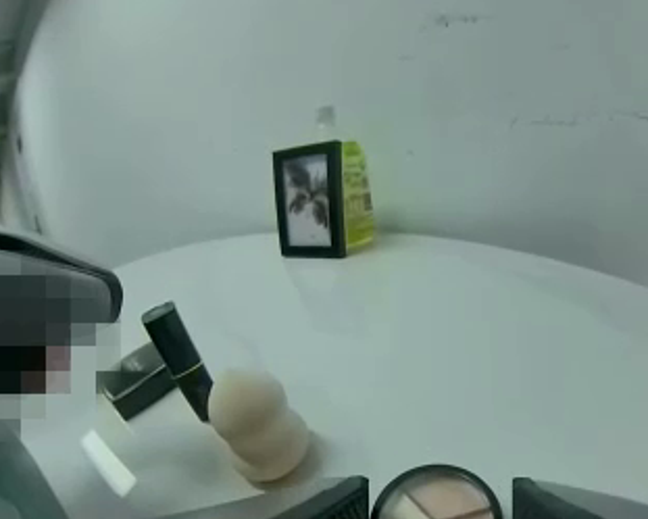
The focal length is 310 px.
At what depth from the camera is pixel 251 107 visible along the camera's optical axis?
0.682 m

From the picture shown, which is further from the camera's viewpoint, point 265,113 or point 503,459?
point 265,113

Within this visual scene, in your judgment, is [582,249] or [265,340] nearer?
[265,340]

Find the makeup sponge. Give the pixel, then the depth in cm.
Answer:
(255, 422), 13.0 cm

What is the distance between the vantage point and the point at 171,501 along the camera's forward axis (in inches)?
5.69

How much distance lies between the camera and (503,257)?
0.353m

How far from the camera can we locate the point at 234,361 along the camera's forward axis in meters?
0.262

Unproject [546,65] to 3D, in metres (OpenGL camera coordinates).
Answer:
(0.265, 0.278, -0.332)

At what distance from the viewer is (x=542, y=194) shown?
1.244 feet

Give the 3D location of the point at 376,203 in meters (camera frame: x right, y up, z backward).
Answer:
(0.087, 0.099, -0.561)

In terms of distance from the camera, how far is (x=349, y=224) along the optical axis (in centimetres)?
47.0

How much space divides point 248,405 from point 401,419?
84 millimetres

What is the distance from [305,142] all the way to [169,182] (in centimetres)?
54.4

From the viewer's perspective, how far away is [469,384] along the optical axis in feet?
0.556

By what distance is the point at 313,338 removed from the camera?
0.267 m

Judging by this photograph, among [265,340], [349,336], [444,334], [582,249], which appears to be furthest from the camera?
[582,249]

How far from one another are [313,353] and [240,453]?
118 millimetres

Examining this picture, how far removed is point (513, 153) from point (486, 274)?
0.678 ft
